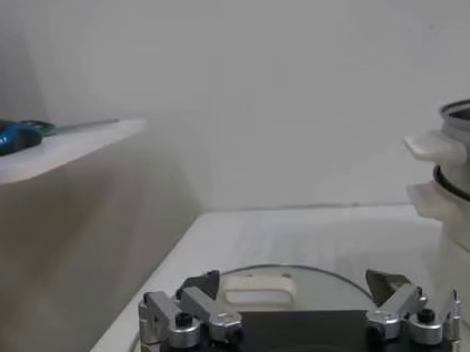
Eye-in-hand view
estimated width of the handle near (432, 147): 52 millimetres
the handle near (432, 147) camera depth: 358 millimetres
